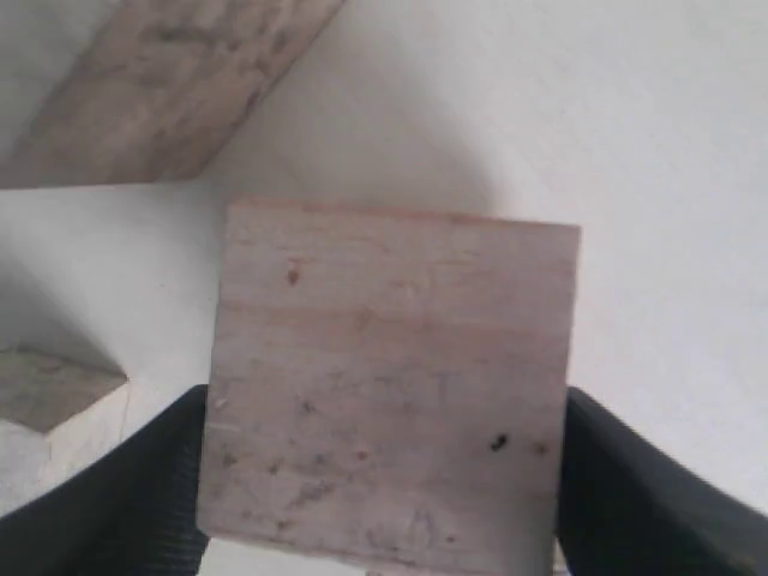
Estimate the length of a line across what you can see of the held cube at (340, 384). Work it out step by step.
True size ≈ 6.0 cm
Edges: (211, 373), (564, 404)
Size in the image = √((564 - 211)² + (404 - 373)²) = 354 px
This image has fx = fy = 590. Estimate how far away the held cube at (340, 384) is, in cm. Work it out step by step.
Depth = focal length × true size / size in the image = 590 × 6.0 / 354 = 10.0 cm
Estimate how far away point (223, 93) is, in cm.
13.6
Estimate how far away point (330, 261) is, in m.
0.103
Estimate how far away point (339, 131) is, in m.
0.161
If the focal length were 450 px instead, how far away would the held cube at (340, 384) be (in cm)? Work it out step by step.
Depth = focal length × true size / size in the image = 450 × 6.0 / 354 = 7.6 cm
